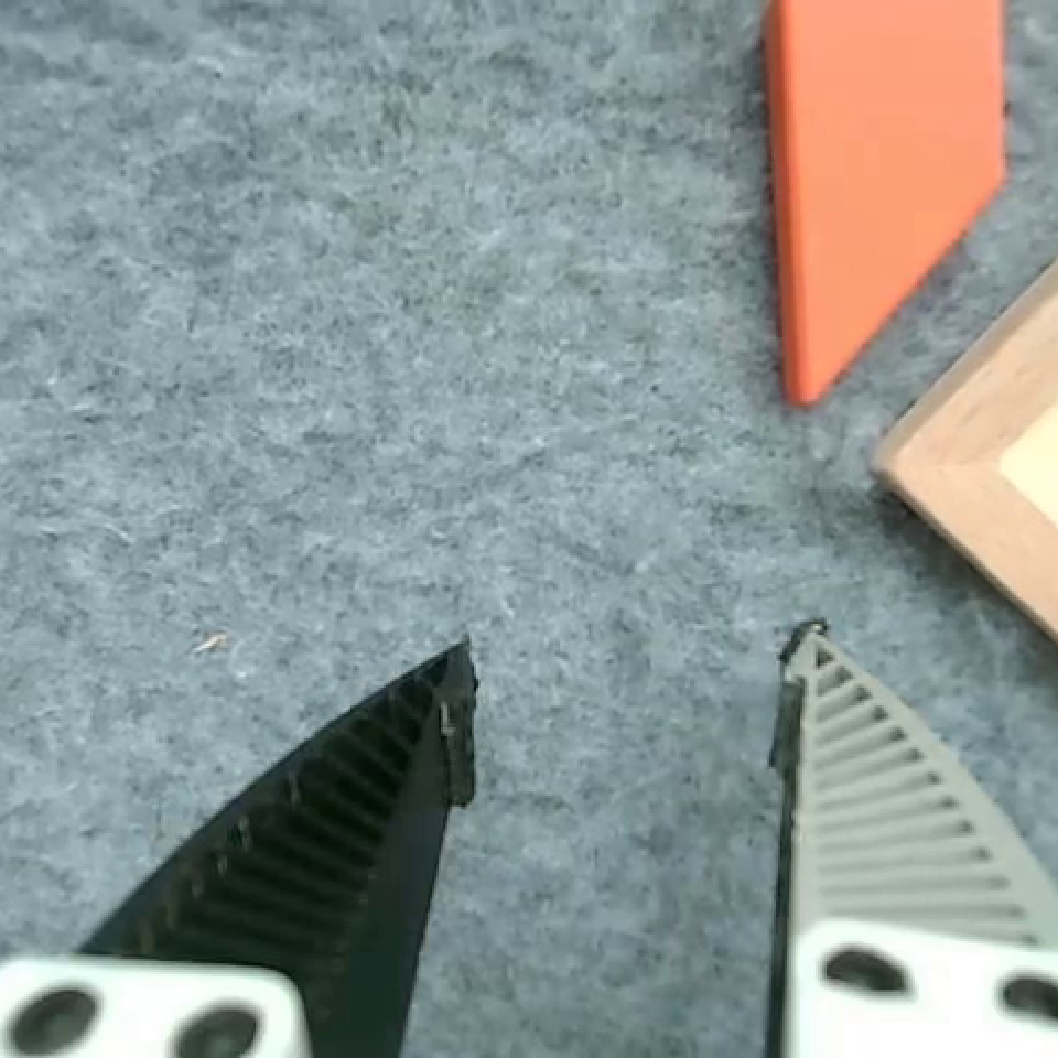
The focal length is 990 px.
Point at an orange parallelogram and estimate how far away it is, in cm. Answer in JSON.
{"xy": [880, 155], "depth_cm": 11.6}
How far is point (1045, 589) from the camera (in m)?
0.12
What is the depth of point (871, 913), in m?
0.07
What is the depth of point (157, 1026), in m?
0.07
